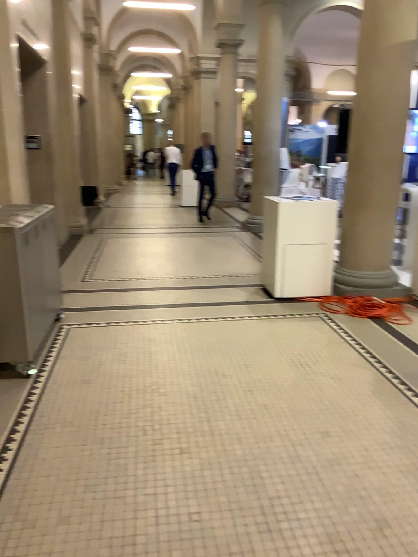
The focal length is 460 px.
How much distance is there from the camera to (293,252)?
4.61m

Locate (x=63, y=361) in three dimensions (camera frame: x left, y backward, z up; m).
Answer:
(1.03, -3.28, -0.63)

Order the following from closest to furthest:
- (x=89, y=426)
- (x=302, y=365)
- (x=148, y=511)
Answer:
(x=148, y=511) → (x=89, y=426) → (x=302, y=365)

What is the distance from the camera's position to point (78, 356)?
3355 mm

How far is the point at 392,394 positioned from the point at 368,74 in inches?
119

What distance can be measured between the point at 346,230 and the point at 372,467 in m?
2.95

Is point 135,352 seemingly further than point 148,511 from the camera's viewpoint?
Yes

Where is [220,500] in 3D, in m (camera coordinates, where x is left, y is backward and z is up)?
(-0.05, -1.99, -0.98)

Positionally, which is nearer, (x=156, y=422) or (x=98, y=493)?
(x=98, y=493)

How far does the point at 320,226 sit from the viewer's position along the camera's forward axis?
4.60m

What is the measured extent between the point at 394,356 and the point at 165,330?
1.79 metres

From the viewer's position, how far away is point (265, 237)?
192 inches

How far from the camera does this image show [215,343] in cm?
362

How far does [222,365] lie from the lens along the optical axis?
325 centimetres

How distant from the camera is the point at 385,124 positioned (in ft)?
14.3

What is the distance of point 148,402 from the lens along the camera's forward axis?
9.04ft

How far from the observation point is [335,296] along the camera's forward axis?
4770 mm

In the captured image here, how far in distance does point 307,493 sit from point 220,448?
0.49m

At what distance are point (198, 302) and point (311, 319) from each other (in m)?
1.13

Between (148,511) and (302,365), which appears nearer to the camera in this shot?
(148,511)

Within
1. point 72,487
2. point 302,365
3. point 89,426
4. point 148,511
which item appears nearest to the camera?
point 148,511

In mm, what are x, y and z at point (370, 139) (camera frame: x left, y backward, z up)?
(-1552, -4430, 1276)

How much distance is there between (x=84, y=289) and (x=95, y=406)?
2304 mm
